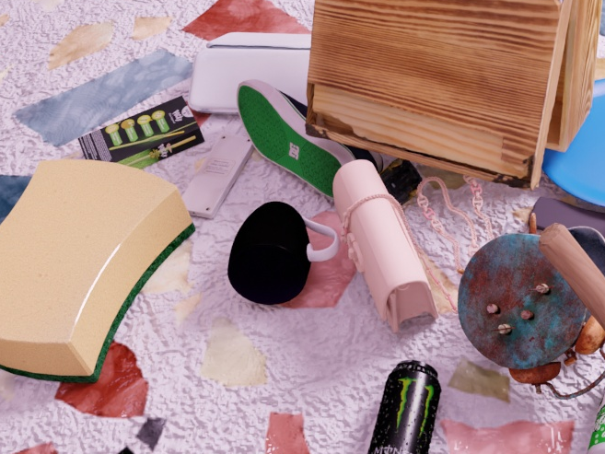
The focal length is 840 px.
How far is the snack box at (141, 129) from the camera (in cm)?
111.6
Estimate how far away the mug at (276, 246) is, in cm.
91.6
